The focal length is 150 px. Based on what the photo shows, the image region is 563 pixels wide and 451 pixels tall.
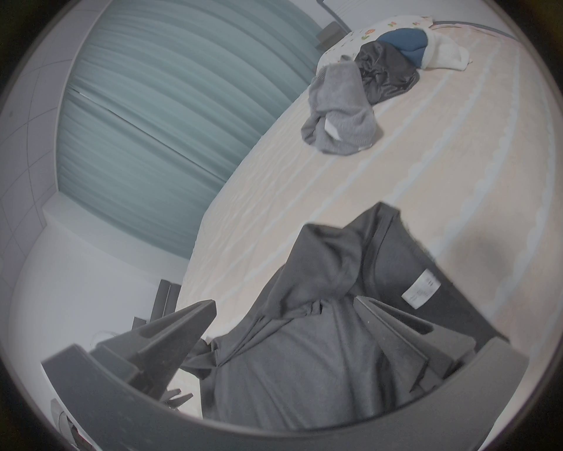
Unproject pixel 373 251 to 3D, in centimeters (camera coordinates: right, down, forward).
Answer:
(9.9, 2.7, 14.6)

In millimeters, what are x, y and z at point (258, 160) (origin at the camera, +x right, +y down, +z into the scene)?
(-113, -325, 715)

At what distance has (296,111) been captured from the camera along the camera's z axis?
650 mm

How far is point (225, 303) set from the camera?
1.069 ft

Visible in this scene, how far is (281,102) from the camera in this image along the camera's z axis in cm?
106.9

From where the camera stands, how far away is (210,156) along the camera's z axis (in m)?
1.28

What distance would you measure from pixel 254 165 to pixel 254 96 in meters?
0.82

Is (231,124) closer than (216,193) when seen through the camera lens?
Yes

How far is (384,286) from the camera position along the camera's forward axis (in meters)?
0.12

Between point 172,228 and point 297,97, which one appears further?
point 172,228

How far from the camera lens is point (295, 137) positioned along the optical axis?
1.549 ft

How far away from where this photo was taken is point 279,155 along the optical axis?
1.666 feet

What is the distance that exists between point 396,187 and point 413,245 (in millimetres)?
78

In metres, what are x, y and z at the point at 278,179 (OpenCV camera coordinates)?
(-0.008, -0.128, 0.412)

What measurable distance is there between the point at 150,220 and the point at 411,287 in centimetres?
237.5

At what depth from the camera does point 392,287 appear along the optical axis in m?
0.12

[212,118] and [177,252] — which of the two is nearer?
[212,118]

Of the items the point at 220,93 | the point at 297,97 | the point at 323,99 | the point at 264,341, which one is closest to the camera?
the point at 264,341

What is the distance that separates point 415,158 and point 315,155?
0.21 m

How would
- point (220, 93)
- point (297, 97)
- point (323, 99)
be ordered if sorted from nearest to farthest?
point (323, 99) → point (220, 93) → point (297, 97)

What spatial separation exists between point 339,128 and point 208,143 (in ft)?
4.50

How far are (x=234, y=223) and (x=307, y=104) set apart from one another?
61.7 centimetres

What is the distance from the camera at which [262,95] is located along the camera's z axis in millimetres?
1011
